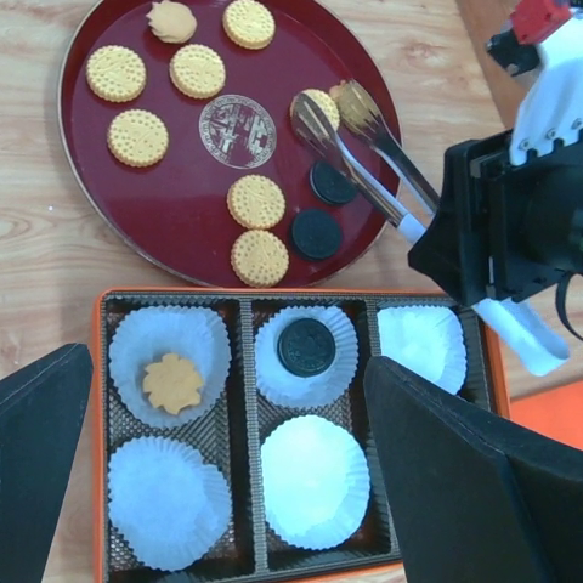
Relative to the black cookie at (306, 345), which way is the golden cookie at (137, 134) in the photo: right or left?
left
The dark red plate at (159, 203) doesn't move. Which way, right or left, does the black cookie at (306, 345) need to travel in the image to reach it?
left
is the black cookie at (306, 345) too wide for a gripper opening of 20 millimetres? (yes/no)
Yes
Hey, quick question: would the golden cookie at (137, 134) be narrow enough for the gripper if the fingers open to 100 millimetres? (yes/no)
Yes
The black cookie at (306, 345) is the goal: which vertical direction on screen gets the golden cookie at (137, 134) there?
down
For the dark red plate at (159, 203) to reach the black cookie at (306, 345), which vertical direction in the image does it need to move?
down
